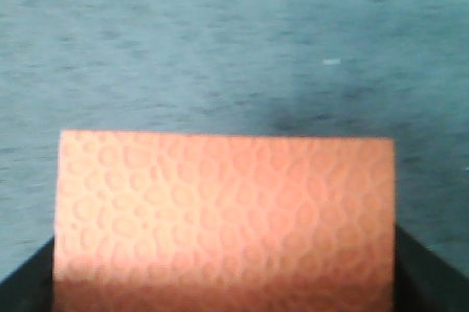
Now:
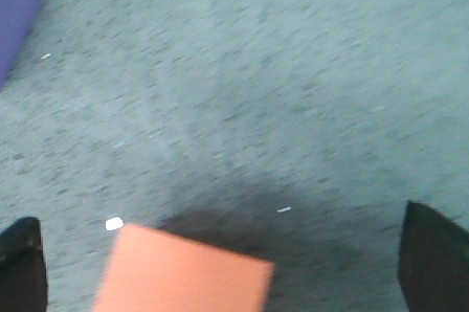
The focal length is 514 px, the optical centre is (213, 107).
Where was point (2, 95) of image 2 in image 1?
out of view
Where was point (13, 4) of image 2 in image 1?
out of view
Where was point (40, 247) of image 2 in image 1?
on the gripper
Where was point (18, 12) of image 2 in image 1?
out of view
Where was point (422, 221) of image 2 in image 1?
on the gripper
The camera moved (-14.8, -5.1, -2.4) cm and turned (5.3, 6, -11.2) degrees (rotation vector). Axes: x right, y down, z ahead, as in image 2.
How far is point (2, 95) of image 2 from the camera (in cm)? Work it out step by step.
Same point in image 1: out of view, so can't triangulate
Estimated depth ≈ 28.1 cm
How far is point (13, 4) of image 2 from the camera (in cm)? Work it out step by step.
Same point in image 1: out of view, so can't triangulate
Estimated depth ≈ 26.7 cm
